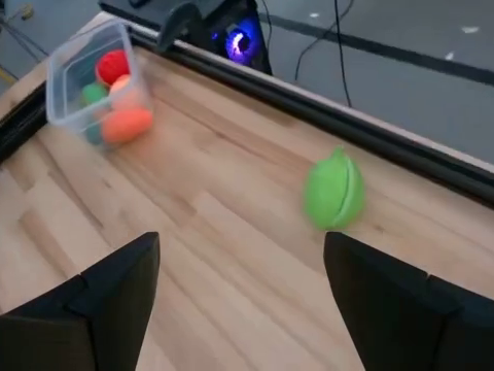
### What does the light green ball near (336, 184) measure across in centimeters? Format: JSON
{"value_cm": 5.7}

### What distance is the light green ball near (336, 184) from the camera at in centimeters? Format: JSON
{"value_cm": 28.7}

